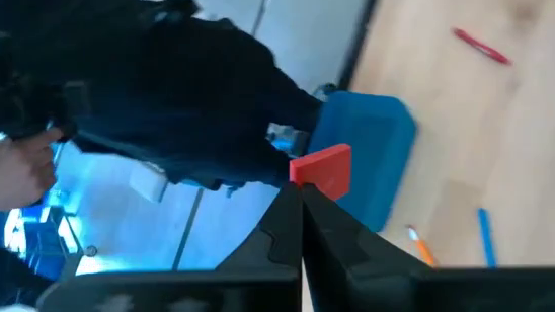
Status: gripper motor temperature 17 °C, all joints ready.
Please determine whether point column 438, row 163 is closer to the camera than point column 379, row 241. Nope.
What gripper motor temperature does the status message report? The gripper motor temperature is reported as 17 °C.
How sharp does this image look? The image is somewhat blurry, especially in the background.
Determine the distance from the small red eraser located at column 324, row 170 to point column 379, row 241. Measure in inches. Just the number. 2
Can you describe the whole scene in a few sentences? A black gripper at the bottom of the view holds a small red block above a light wooden table, with a blue container behind it. A few thin pen-like objects in red, orange and blue lie on the table. On the left, a person in dark clothing is partly visible above a pale floor.
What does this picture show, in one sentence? It shows a close view of a dark gripper with a red block at its tip, beside a wooden tabletop with a blue container and some pen-like items.
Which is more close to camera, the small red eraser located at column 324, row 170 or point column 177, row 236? small red eraser located at column 324, row 170
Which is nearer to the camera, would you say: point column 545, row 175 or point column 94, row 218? point column 545, row 175
